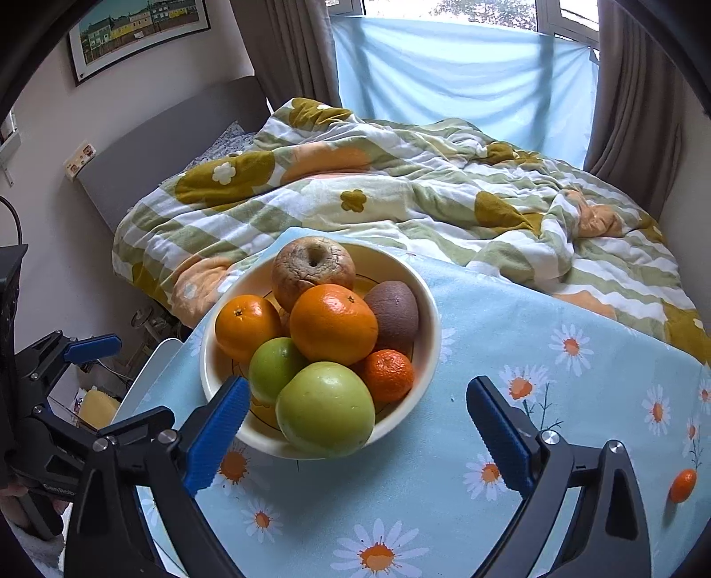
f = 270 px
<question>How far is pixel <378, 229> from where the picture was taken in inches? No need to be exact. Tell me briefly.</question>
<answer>Somewhere near 24 inches.</answer>
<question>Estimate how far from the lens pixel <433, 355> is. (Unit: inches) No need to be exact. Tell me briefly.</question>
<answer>Estimated at 7 inches.</answer>
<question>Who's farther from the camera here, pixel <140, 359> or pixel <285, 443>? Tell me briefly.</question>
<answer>Pixel <140, 359>.</answer>
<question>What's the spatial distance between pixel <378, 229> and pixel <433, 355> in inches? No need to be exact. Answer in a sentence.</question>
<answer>It comes to 18 inches.</answer>
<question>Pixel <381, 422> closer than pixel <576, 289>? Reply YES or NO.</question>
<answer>YES</answer>
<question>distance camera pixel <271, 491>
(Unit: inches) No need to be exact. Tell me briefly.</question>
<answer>Maybe 6 inches.</answer>
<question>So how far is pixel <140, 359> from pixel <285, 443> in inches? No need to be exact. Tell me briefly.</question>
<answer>52 inches or so.</answer>
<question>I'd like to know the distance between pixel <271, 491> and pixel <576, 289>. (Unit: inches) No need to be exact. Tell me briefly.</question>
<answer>About 24 inches, straight-line.</answer>
